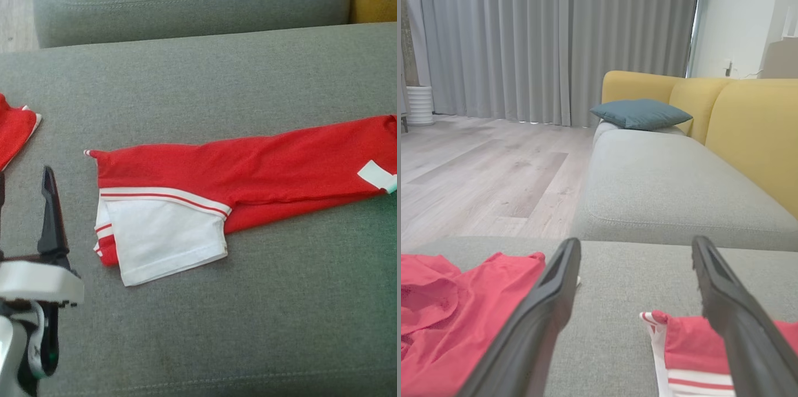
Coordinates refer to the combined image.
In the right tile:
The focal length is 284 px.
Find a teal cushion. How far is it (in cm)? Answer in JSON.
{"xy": [641, 112], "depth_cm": 165.1}
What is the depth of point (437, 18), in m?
2.987
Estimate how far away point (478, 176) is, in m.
1.669
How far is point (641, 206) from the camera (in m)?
0.647
